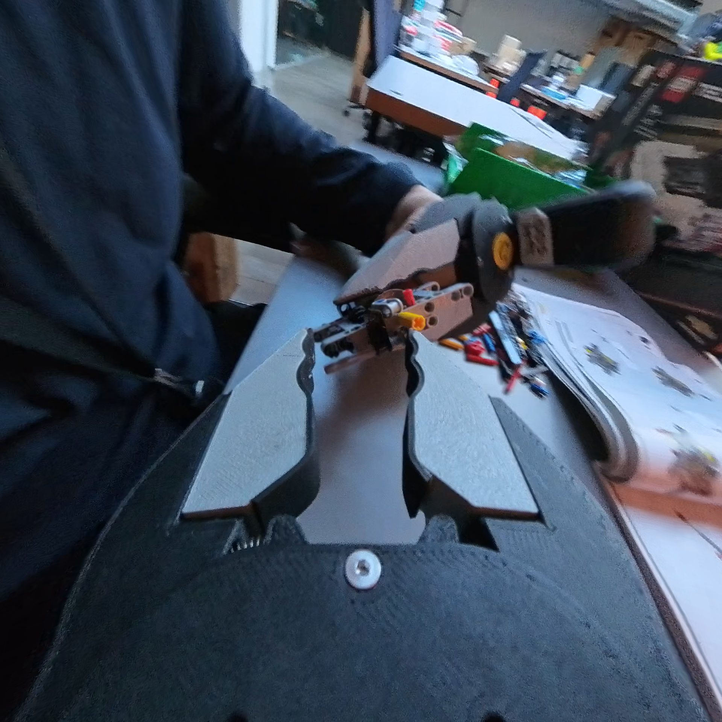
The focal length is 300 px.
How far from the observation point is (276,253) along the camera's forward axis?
1.482 metres

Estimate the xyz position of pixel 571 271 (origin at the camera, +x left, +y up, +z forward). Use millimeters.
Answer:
(-342, 145, 492)

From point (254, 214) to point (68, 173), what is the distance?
0.225m

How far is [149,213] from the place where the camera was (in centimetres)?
16.8

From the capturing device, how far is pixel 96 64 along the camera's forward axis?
12.8 cm

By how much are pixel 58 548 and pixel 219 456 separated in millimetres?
140

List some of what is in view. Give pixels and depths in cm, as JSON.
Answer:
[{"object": "grey table", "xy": [273, 312], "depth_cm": 25.8}, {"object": "green box", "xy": [508, 176], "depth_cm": 42.0}, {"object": "assembly", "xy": [375, 328], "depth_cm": 14.7}, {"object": "open instruction booklet", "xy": [625, 371], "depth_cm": 32.4}]

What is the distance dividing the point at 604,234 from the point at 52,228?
0.274 m

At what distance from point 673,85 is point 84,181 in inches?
30.82

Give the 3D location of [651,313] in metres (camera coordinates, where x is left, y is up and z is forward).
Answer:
(-0.448, 0.073, 0.468)

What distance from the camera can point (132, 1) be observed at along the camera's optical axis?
0.476ft

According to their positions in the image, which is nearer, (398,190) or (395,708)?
(395,708)

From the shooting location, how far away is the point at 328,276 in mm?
311

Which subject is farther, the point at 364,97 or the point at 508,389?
the point at 364,97

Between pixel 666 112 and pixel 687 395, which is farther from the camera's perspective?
pixel 666 112

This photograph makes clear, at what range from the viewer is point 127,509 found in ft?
0.204

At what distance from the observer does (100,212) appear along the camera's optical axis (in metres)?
0.143

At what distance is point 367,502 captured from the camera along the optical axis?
17.9cm
